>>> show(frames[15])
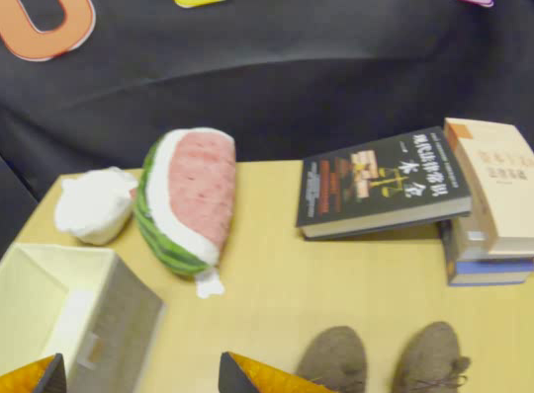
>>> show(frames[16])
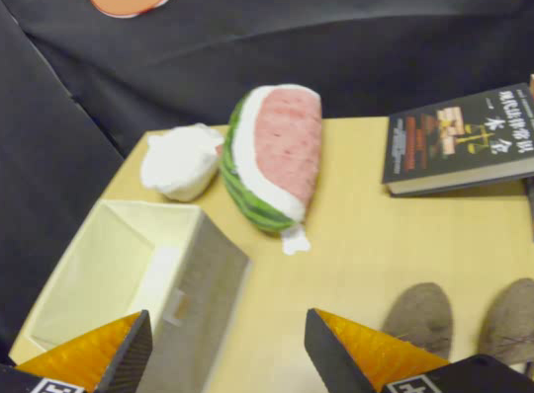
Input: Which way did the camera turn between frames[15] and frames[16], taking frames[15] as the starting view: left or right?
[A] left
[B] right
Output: [A]
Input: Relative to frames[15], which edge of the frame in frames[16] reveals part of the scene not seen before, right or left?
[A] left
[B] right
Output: [A]
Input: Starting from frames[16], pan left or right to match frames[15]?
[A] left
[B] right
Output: [B]
